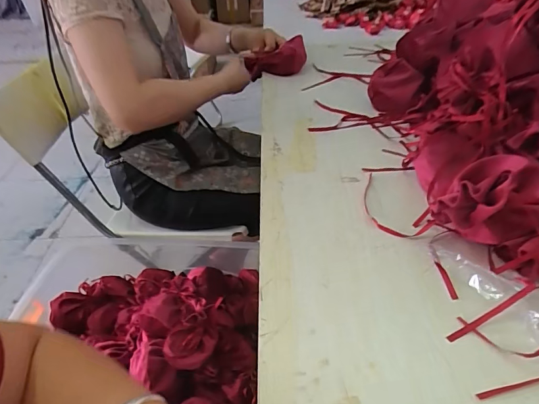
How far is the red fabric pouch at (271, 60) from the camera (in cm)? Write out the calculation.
Opposite edges: (247, 71), (305, 50)
True span ≈ 14.2 cm
Apparent span = sqrt((305 - 247)^2 + (71 - 50)^2) = 62 px
Focal length ≈ 380 px
Distance = focal length * true span / apparent span = 380 * 14.2 / 62 = 87.0 cm
